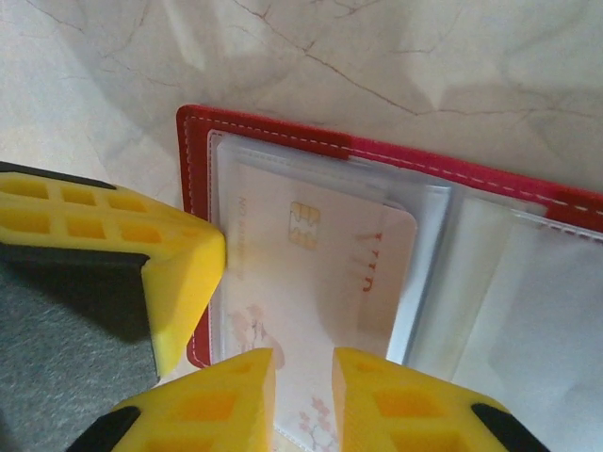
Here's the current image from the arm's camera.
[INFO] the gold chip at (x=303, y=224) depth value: 94 mm
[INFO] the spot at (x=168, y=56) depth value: 113 mm
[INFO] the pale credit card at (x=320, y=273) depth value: 97 mm
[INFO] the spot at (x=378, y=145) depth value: 84 mm
